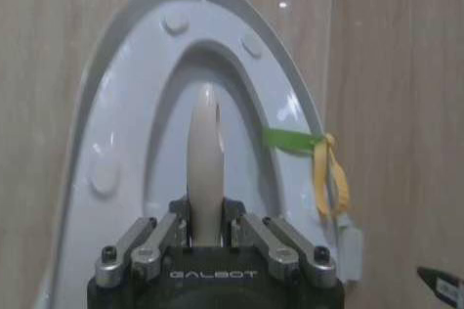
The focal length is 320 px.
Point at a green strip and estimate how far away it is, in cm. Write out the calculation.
Location: (291, 141)
Opposite edges: (263, 137), (314, 145)
Size in the image = √((314 − 263)² + (145 − 137)²) = 52 px
Actual size ≈ 7.7 cm
Distance from the camera = focal length × actual size ÷ size in the image = 320 × 7.7 ÷ 52 = 47.4 cm
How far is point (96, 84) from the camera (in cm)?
40.7
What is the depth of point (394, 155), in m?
0.701
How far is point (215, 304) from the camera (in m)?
0.104
